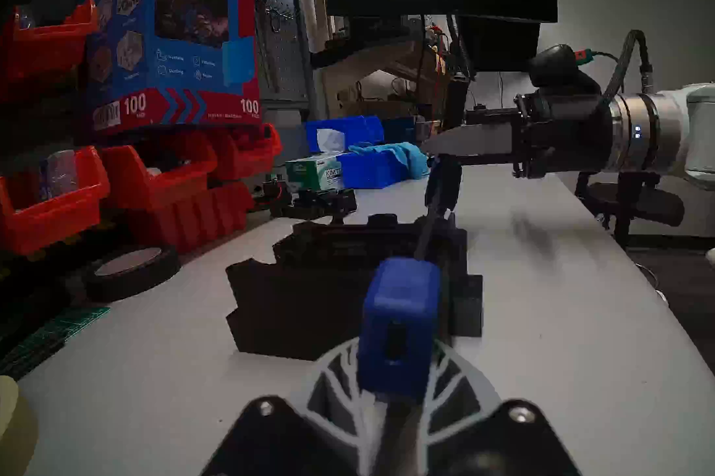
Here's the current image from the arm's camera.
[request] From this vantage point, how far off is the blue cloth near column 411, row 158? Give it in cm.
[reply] roughly 72 cm
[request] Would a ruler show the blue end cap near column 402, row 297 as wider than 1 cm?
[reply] yes
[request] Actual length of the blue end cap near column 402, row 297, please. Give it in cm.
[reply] roughly 5 cm
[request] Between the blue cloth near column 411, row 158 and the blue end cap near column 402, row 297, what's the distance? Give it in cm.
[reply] roughly 67 cm
